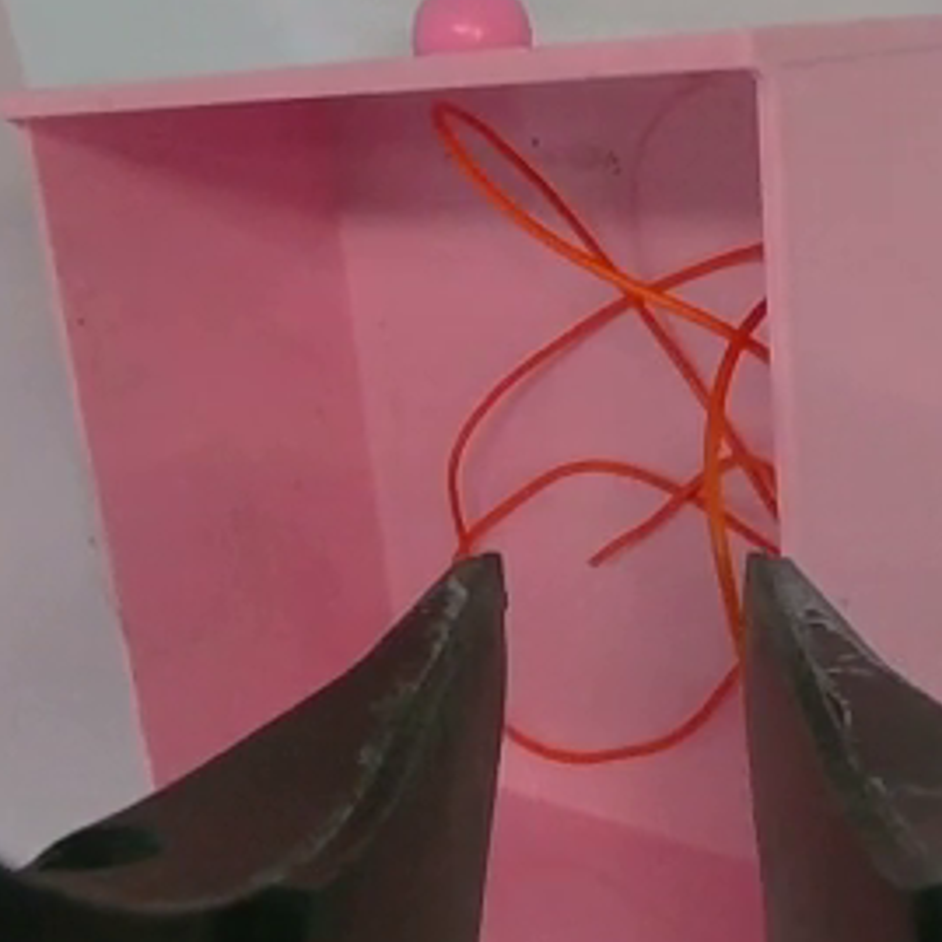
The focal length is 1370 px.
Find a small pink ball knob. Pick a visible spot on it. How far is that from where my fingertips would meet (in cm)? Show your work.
Where the fingertips would meet: at (621, 580), depth ≈ 14.9 cm
Small pink ball knob: at (471, 15), depth ≈ 21.3 cm
Ahead = object depth - fingertip depth = 21.3 - 14.9 = 6.4 cm
Right of the fingertips ≈ -2.4 cm
Down from the fingertips ≈ -8.0 cm
Total distance = √(ahead² + right² + down²) = √(6.4² + (-2.4)² + (-8.0)²) = 10.5 cm
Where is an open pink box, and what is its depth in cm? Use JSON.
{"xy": [873, 372], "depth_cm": 18.6}
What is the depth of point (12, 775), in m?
0.34
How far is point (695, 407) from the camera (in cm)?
25.5
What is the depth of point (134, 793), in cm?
36.5
